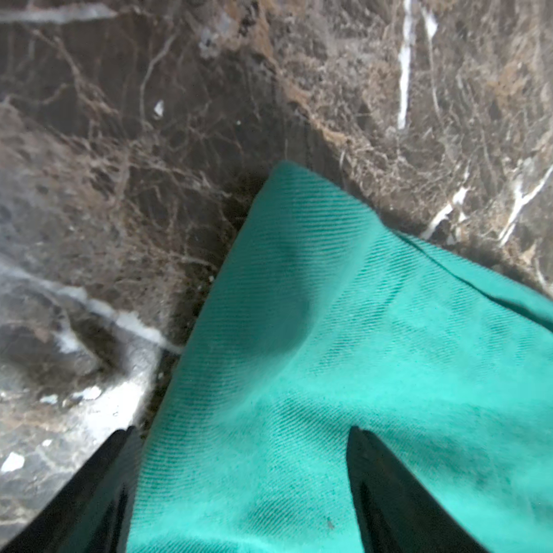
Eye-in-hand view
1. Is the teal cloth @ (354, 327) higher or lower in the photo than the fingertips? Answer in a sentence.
In the photo, the teal cloth @ (354, 327) appears higher than the fingertips.
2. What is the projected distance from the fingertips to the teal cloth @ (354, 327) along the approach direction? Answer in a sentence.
Moving straight along its axis, the tool tip reaches the level of the teal cloth after 0.051 metres.
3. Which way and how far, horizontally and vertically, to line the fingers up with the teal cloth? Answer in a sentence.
To line the gripper up with the teal cloth, it should move 0.049 metres to the right and 0.004 metres up.
